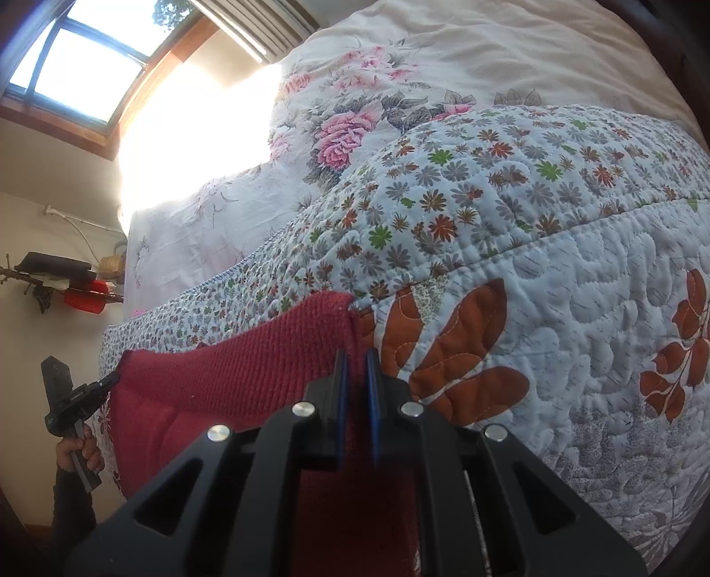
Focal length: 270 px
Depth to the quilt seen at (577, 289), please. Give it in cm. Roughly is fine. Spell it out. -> Ten centimetres
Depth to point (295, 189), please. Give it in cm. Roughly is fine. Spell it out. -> Forty-seven centimetres
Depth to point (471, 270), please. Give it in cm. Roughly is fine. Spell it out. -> Thirteen centimetres
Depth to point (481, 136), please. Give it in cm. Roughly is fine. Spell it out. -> Thirteen centimetres
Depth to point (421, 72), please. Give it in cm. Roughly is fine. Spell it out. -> Thirty-five centimetres
